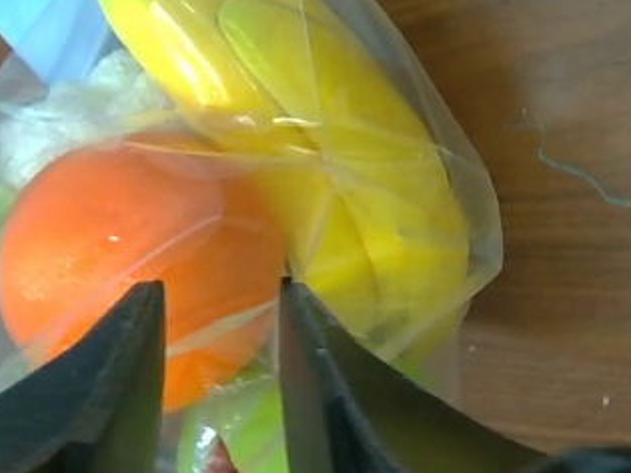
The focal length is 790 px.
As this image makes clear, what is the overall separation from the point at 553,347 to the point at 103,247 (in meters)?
0.176

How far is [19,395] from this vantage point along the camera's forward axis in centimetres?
8.7

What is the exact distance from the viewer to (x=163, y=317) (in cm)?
13.5

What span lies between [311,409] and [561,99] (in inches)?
7.17

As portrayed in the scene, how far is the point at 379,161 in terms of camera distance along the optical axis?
20.8cm

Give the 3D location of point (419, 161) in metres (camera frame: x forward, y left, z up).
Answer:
(0.214, -0.027, 0.020)

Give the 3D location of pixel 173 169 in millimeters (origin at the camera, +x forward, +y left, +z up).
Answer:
(195, 36, 17)

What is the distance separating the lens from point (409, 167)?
0.696 ft

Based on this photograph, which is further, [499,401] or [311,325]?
[499,401]

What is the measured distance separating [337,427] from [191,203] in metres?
0.113

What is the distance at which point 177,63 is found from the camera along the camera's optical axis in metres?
0.206

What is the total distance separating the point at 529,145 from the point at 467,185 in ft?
0.076

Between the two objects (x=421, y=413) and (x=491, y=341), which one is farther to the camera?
(x=491, y=341)

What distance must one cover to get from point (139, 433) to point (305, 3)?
0.150m

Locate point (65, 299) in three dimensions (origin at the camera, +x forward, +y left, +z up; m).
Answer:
(0.190, 0.062, -0.016)

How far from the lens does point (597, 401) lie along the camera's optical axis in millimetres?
295

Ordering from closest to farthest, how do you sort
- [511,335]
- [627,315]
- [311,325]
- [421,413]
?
1. [421,413]
2. [311,325]
3. [627,315]
4. [511,335]

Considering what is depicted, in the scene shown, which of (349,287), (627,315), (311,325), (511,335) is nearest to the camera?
(311,325)

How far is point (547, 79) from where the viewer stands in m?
0.244

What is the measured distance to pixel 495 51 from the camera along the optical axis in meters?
0.247

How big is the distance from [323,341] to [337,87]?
11.3 cm

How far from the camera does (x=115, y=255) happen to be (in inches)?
7.32

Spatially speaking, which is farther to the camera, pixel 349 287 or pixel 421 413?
pixel 349 287
